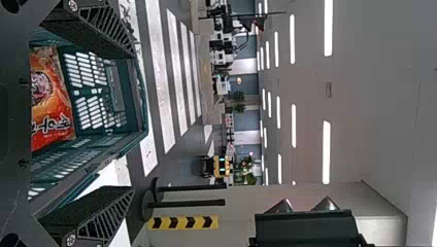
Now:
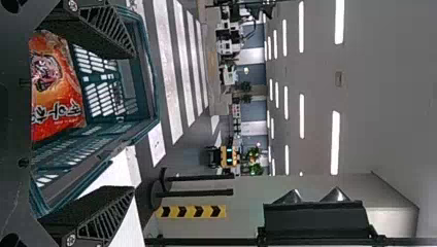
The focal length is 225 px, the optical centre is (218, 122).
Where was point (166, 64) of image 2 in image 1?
[159, 73]
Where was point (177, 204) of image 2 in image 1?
[169, 215]
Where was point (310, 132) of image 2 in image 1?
[302, 141]
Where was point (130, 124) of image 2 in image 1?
[119, 136]
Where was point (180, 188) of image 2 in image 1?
[173, 199]
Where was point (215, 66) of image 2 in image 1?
[209, 76]
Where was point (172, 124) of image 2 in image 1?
[165, 132]
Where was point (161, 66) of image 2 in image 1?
[154, 75]
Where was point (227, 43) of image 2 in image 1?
[220, 54]
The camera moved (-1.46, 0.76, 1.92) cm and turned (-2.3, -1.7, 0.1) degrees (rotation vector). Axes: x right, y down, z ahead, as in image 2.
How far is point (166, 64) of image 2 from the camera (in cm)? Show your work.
Match in image 1: (159, 73)
Lens distortion: small
Corrected for the turn = (159, 73) rotated by (2.3, 1.7, -0.1) degrees = (165, 64)
Shift in x = 165 - 166 = -1 px, too small to triangulate
Estimated depth: about 315.7 cm
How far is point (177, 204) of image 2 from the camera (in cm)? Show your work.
Match in image 1: (169, 215)
Lens distortion: small
Corrected for the turn = (169, 215) rotated by (2.3, 1.7, -0.1) degrees = (177, 204)
Shift in x = 177 - 177 = 0 px, too small to triangulate
Estimated depth: about 259.5 cm
